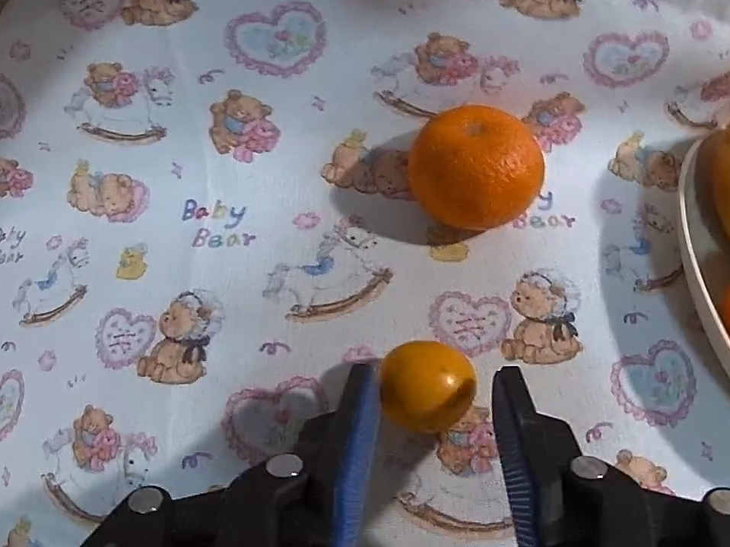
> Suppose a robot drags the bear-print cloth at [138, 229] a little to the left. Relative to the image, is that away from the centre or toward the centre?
Away from the centre.
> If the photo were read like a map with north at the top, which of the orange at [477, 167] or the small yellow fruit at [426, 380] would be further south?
The small yellow fruit.
